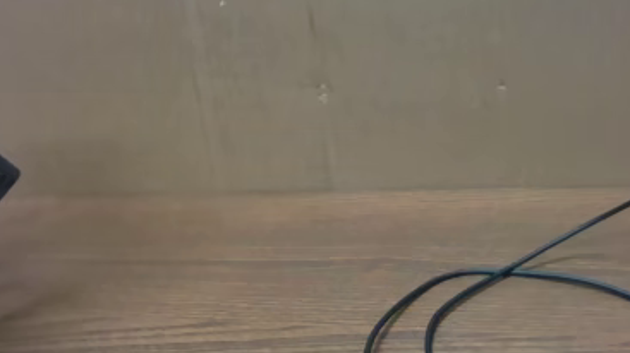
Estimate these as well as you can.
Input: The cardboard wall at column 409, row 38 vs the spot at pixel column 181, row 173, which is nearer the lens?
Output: The cardboard wall at column 409, row 38
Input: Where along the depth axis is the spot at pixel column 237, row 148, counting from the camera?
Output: Around 68.3 cm
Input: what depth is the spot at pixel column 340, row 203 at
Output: Around 63.1 cm
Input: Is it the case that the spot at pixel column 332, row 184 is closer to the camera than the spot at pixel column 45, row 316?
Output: No
